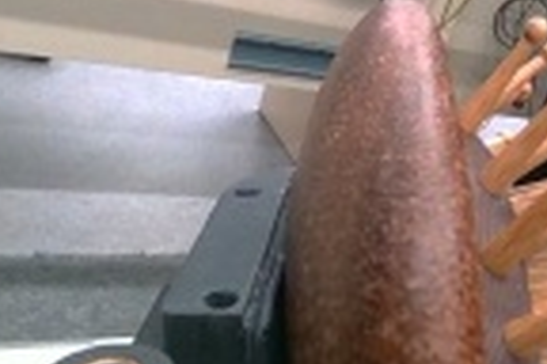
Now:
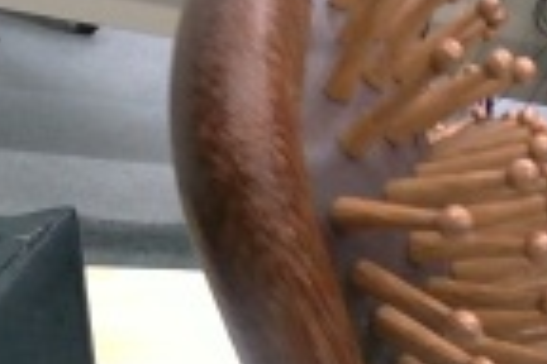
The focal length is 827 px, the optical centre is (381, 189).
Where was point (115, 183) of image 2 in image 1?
[74, 216]
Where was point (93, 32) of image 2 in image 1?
[47, 61]
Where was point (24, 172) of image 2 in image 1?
out of view
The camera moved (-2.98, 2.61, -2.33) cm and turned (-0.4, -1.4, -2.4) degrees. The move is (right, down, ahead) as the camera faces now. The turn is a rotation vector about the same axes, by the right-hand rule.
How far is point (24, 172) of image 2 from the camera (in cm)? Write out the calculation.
Same point in image 1: out of view, so can't triangulate
Depth by eye ≈ 142.5 cm
